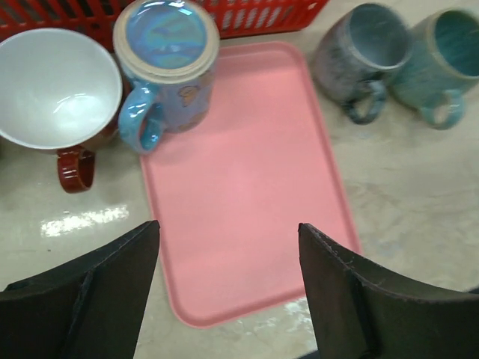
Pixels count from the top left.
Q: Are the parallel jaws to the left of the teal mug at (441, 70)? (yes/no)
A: yes
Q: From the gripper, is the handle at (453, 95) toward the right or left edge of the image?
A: right
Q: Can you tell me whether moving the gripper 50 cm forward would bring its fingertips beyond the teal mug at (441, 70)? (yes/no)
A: yes
